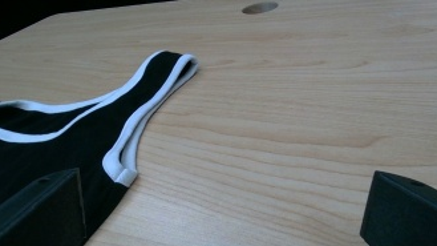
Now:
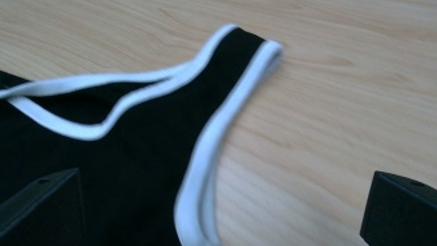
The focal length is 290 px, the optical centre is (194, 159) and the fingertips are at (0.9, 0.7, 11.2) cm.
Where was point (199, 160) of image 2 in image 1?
[126, 131]
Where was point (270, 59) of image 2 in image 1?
[184, 65]
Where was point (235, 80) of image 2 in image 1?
[160, 84]
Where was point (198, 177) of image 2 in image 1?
[123, 139]
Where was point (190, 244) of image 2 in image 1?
[115, 174]
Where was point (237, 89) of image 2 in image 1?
[160, 88]
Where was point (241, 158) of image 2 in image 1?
[158, 129]
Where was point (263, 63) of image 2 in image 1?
[179, 68]
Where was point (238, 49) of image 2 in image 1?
[163, 64]
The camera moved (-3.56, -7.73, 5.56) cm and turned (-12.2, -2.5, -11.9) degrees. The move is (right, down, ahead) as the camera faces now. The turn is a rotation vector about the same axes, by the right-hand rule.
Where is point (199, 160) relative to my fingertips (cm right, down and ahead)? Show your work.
In image 1: (126, 131)
Lens distortion: small
With the camera's turn undone = (126, 131) rotated by (12.2, 2.5, 11.9) degrees = (150, 54)
Disparity in y = 54 − 160 = -106 px
Pixels from centre = 54 − 159 = -105 px
Depth = (focal length × move down − pixels from centre × move ahead) / disparity = (290 × (-7.73) − (-105) × 5.56) / (-106) = (-2241.7 − (-583.8)) / (-106) = -1657.9 / (-106) = 15.6 cm
Right of the camera = (x − centre x) × depth / focal length = (199 − 194) × 15.6 / 290 = 0.3 cm
Down from the camera = (y − centre y) × depth / focal length = (160 − 159) × 15.6 / 290 = 0.1 cm
From the fingertips = (right, down, depth) − fingertips = (0.3, 0.1, 15.6) − (0.9, 0.7, 11.2) = (-0.6, -0.6, 4.4) cm
Is that point where the fingertips would close? no
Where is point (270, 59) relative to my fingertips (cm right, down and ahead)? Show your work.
In image 1: (184, 65)
Lens distortion: small
With the camera's turn undone = (184, 65) rotated by (12.2, 2.5, 11.9) degrees = (225, -8)
Disparity in y = -8 − 59 = -67 px
Pixels from centre = -8 − 159 = -167 px
Depth = (focal length × move down − pixels from centre × move ahead) / disparity = (290 × (-7.73) − (-167) × 5.56) / (-67) = (-2241.7 − (-928.52)) / (-67) = -1313.18 / (-67) = 19.6 cm
Right of the camera = (x − centre x) × depth / focal length = (270 − 194) × 19.6 / 290 = 5.1 cm
Down from the camera = (y − centre y) × depth / focal length = (59 − 159) × 19.6 / 290 = -6.8 cm
From the fingertips = (right, down, depth) − fingertips = (5.1, -6.8, 19.6) − (0.9, 0.7, 11.2) = (4.2, -7.5, 8.4) cm
Is that point where the fingertips would close? no
